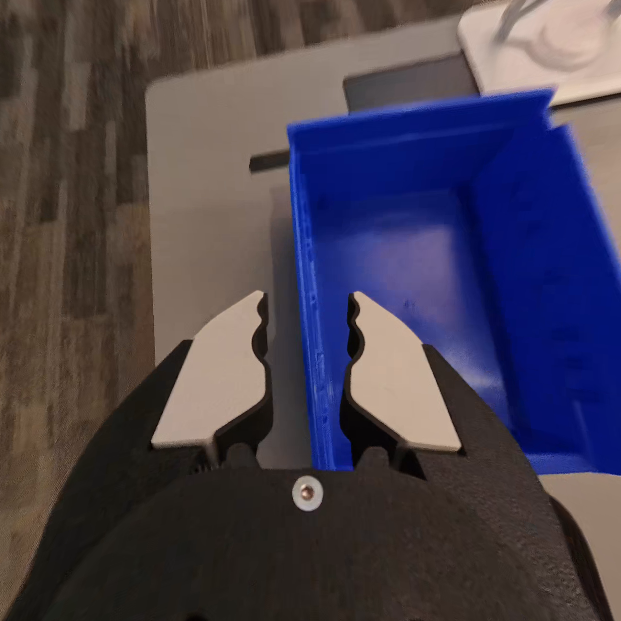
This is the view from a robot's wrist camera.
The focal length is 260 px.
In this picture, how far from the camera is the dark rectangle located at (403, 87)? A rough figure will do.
13 in
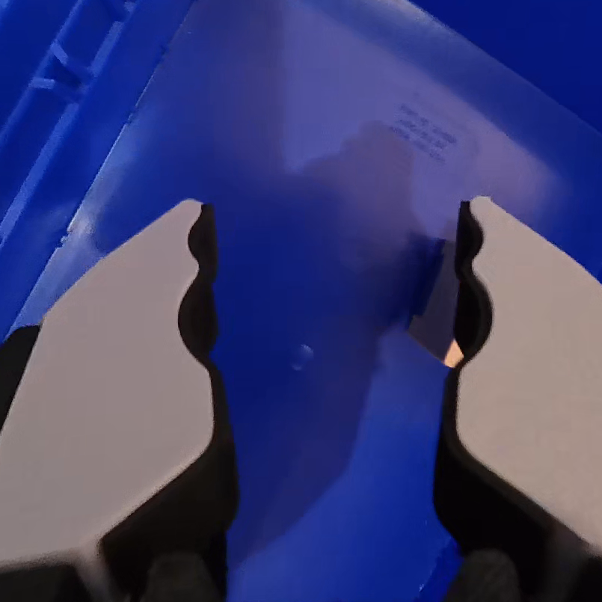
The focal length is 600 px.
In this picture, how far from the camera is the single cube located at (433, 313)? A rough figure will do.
9 in
